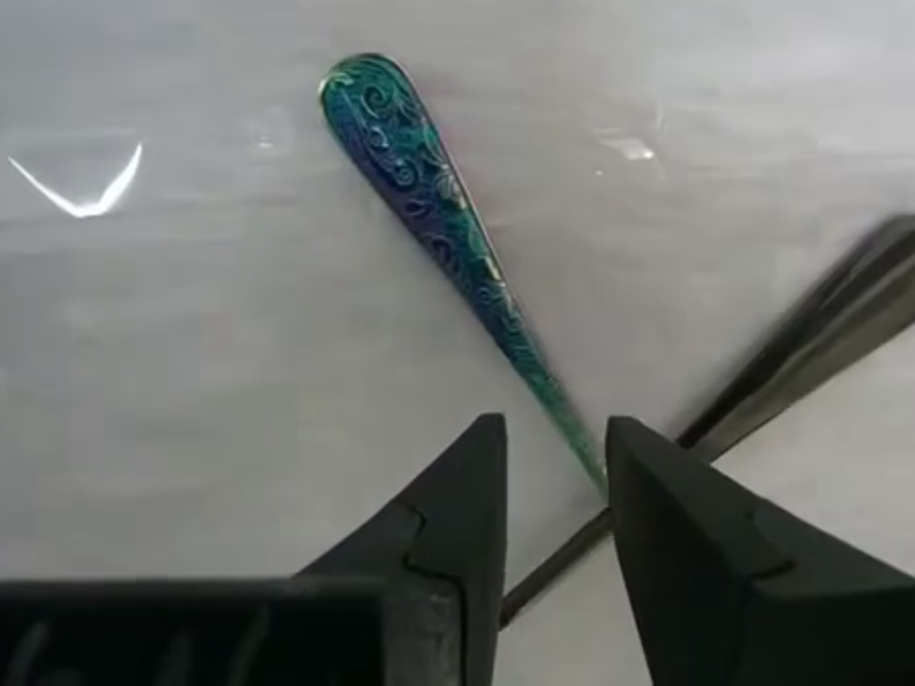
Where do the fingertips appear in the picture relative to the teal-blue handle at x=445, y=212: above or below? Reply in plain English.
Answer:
The fingertips appear below the teal-blue handle at x=445, y=212 in the picture.
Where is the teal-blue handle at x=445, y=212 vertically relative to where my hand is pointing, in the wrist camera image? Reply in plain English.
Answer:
It's 3.3 cm up.
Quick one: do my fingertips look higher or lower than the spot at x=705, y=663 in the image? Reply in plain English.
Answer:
In the image, the fingertips appear higher than the spot at x=705, y=663.
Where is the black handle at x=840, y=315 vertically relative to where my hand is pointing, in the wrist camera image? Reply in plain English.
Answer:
It's 1.2 cm up.
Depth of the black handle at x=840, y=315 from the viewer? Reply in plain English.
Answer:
I'd say 13.2 cm.
